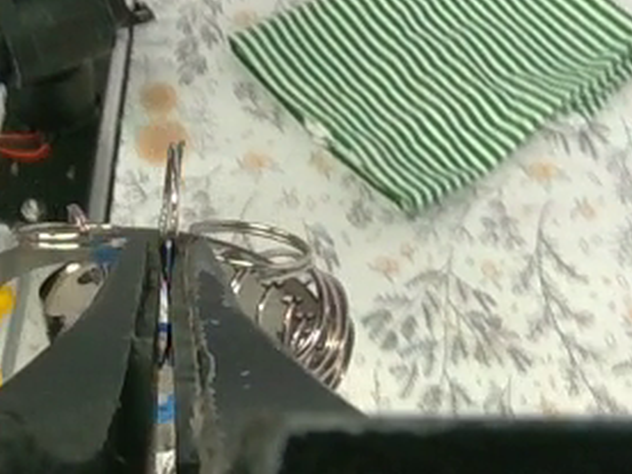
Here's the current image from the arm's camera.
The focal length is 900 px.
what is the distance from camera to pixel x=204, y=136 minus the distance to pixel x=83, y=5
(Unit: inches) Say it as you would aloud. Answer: Five inches
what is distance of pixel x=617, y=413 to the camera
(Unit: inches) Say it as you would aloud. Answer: Twenty-three inches
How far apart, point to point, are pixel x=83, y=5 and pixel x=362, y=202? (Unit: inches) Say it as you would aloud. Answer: Nine inches
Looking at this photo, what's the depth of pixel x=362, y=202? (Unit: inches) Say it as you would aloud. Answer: Twenty-five inches
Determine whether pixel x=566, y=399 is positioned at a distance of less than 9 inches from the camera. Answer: No
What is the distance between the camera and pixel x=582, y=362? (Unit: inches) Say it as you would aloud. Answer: Twenty-three inches
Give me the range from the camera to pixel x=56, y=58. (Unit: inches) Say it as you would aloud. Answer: Twenty inches
